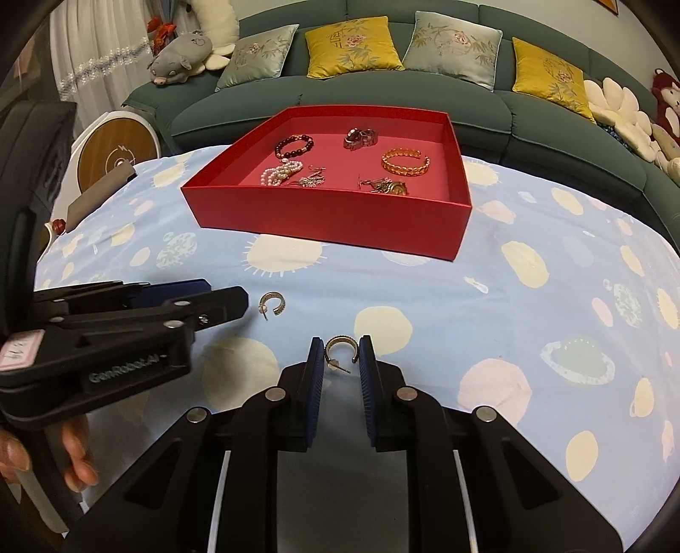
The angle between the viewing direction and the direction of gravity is 39 degrees.
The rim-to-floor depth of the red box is 0.05 m.
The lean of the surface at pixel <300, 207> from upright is 1 degree.
